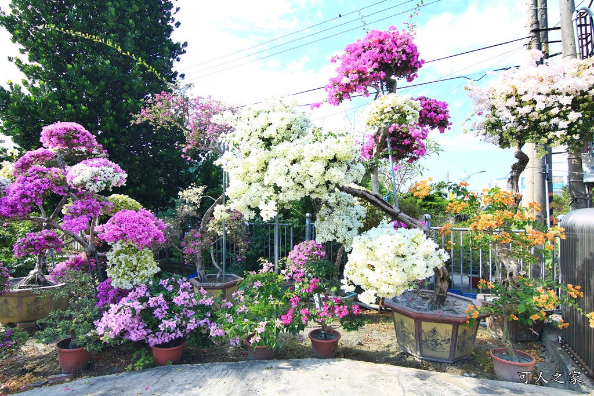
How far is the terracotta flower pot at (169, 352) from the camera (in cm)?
361.7
